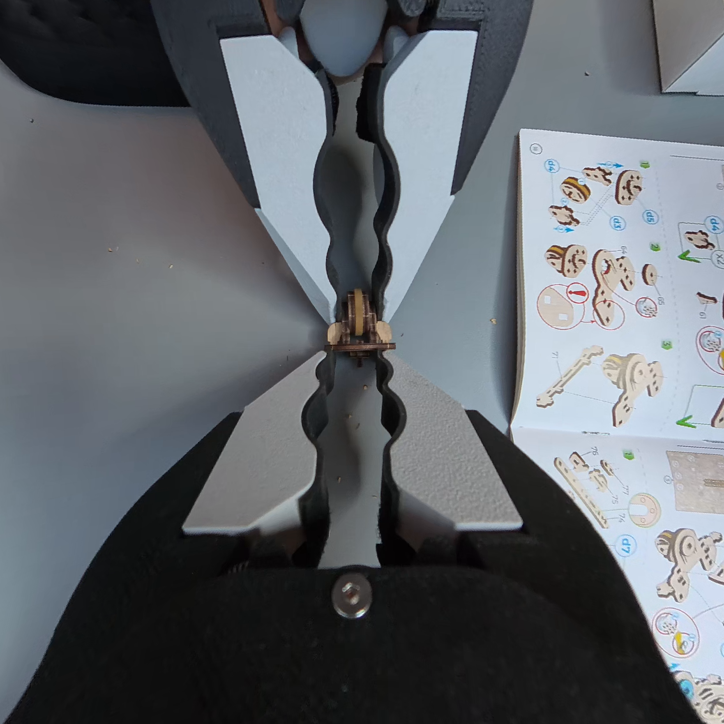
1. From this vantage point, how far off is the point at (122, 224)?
Approx. 0.162 m.
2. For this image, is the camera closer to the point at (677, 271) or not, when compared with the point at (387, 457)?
No.
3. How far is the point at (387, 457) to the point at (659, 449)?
Approx. 0.159 m.
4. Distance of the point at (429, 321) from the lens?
Approx. 0.164 m.
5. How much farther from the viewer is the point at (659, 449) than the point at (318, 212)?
Approx. 0.047 m.
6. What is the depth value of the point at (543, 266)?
Approx. 0.160 m.
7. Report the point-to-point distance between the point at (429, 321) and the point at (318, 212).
Approx. 0.077 m.
